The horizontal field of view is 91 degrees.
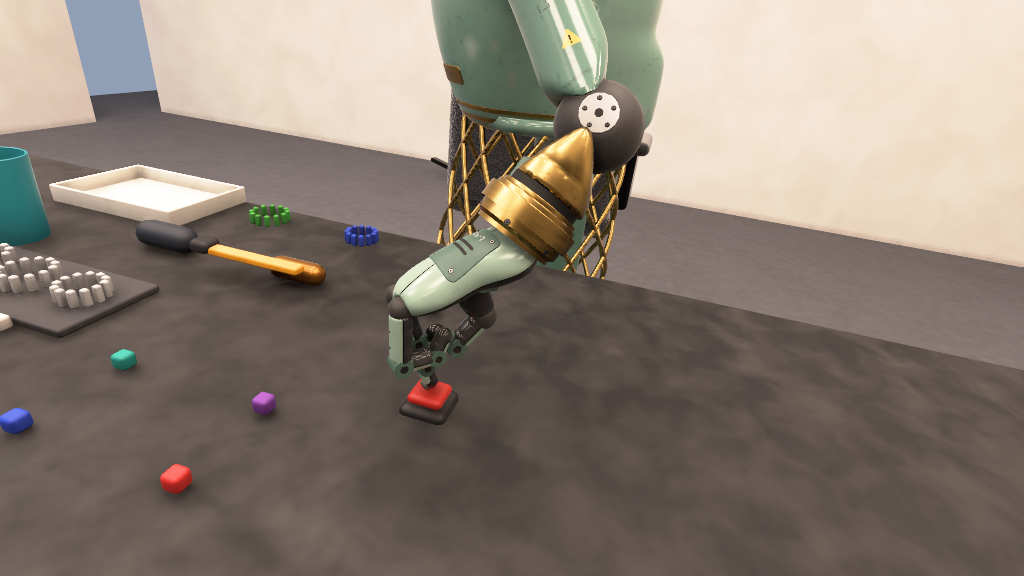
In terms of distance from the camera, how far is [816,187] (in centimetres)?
328.9

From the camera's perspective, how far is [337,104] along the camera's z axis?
4.00 m

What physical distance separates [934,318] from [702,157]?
1.61 m

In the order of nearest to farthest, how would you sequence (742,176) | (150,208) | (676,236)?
(150,208)
(676,236)
(742,176)

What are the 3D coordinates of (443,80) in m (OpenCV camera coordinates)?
(-0.495, -1.501, 3.685)

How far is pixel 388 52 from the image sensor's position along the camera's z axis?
371.4 cm

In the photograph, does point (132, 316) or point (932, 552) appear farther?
point (132, 316)

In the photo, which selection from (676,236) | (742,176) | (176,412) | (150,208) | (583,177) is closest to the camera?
(583,177)

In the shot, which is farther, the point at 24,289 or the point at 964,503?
the point at 24,289

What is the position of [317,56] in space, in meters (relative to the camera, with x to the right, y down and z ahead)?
(-1.481, -1.763, 3.881)

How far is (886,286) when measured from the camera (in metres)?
2.64

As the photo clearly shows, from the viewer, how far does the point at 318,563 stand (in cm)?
25.8

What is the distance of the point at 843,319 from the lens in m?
2.24

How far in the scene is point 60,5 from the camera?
355.2cm

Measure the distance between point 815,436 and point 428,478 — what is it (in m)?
0.29

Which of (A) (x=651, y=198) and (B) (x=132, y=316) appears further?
(A) (x=651, y=198)

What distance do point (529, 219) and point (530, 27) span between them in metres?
0.12

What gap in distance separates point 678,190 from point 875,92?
47.89 inches

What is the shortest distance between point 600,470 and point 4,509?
0.33m

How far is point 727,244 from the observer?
295.6 centimetres

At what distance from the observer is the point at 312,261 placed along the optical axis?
22.02 inches

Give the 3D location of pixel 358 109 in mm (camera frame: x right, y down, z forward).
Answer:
(-1195, -1389, 3965)

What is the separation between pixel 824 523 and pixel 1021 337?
112.32 inches
